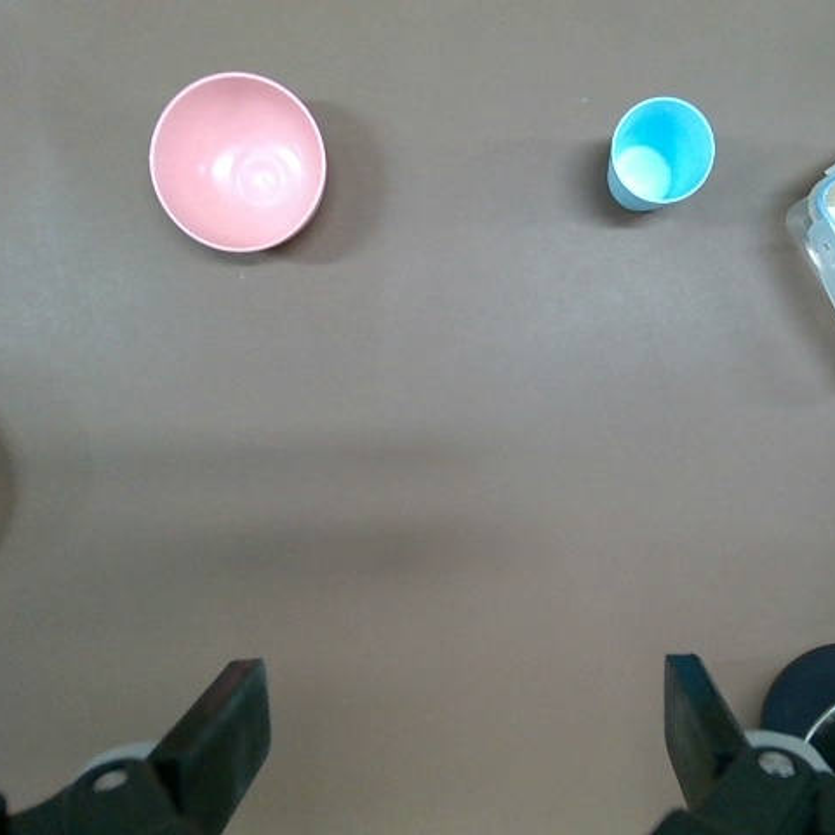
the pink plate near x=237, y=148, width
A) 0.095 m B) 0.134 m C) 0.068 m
B
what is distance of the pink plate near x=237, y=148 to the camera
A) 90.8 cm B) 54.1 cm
B
